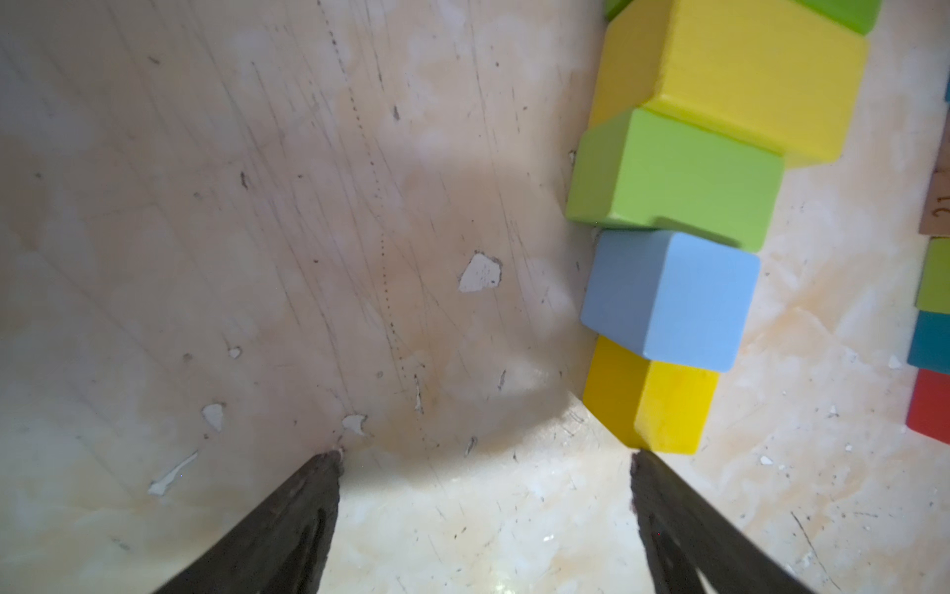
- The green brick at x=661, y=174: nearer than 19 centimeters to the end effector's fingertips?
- yes
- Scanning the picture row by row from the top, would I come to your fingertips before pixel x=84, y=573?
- yes
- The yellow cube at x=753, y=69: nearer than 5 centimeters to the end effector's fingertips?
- no
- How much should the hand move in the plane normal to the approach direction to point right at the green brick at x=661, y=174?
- right by 4.4 centimeters, up by 7.4 centimeters
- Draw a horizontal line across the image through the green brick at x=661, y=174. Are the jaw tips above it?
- no
